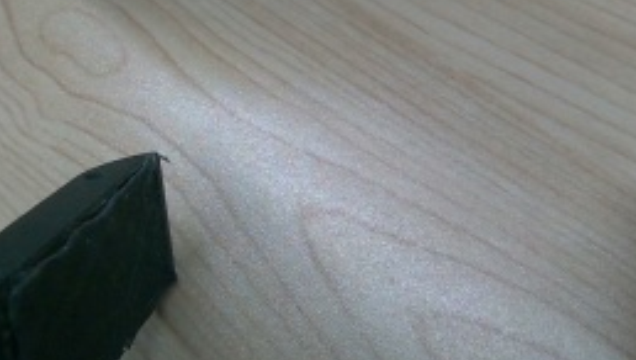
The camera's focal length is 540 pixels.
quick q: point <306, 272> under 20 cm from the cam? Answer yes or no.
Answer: yes
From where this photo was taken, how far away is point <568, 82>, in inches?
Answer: ~4.2 in
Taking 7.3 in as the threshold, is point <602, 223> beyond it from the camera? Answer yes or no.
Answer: no
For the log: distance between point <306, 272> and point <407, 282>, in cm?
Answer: ~1.8 cm
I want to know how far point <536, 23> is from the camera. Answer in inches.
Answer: ~4.4 in
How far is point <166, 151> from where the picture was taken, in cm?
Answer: ~11.0 cm
